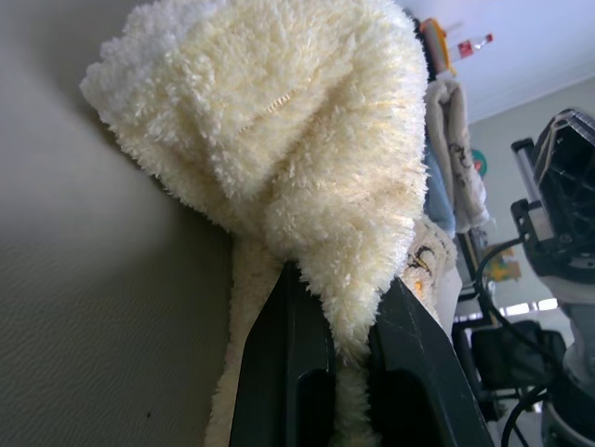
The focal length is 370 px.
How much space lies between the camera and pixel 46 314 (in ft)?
0.21

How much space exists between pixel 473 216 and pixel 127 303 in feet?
1.27

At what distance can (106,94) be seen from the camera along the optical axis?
72 millimetres

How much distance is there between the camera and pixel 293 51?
6.4cm

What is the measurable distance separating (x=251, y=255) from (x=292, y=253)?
2.5cm

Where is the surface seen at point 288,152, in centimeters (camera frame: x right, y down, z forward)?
(-0.2, -1.4, 7.1)

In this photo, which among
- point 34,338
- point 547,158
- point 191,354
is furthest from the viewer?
point 547,158

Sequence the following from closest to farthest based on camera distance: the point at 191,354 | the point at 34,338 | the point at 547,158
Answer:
the point at 34,338
the point at 191,354
the point at 547,158

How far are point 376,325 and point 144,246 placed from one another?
5.2cm

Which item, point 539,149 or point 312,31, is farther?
point 539,149

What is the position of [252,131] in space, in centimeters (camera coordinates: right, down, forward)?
(-0.8, -1.7, 6.9)

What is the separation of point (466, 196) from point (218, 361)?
1.196 feet

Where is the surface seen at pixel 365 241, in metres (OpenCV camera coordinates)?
(0.013, 0.003, 0.067)

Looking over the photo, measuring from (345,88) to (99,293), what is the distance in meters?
0.06

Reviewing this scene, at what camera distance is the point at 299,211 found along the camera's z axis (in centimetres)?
6.9

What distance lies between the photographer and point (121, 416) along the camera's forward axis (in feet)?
0.23

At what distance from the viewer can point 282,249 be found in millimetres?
77

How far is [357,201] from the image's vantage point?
0.229ft

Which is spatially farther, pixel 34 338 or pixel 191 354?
pixel 191 354

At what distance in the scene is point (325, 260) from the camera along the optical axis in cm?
6.7

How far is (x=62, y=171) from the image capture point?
70 millimetres

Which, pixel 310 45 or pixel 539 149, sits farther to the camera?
pixel 539 149
